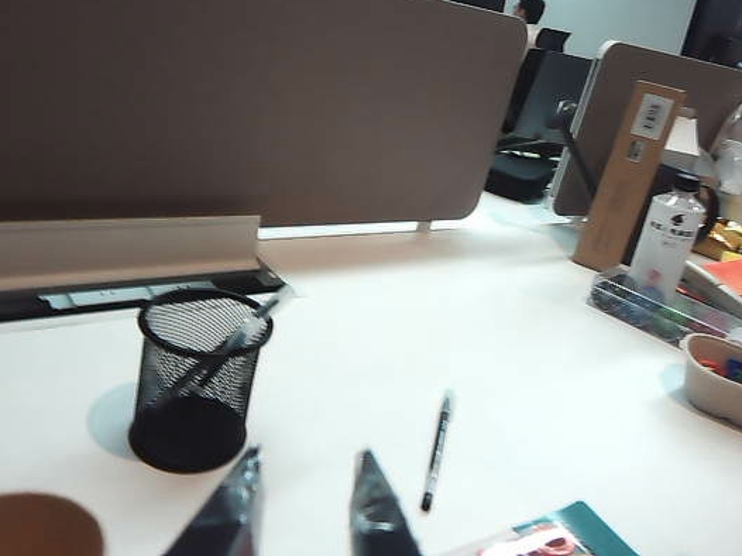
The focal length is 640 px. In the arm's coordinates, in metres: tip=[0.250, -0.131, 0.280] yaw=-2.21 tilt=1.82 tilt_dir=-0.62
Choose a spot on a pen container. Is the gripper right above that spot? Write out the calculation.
Pen container: pixel (188, 428)
Going straight down, the gripper lands: below the picture
Error right in the picture ≈ -0.086 m
Error up in the picture ≈ 0.296 m
Picture right, in the arm's axes = (cos(yaw), sin(yaw)) = (cos(-2.21), sin(-2.21)) = (-0.597, -0.803)
Picture up, in the arm's axes = (-sin(yaw), cos(yaw)) = (0.803, -0.597)
Move = error right × picture right + error up × picture up = -0.086 × (-0.597, -0.803) + 0.296 × (0.803, -0.597) = (0.289, -0.108) m
Goal = tip + move = (0.250, -0.131) + (0.289, -0.108) = (0.539, -0.239) m
Length of the move = √(0.289² + (-0.108)²) = 0.309 m
Lined up (within 0.02 m)? 0.309 ≥ 0.02, so no
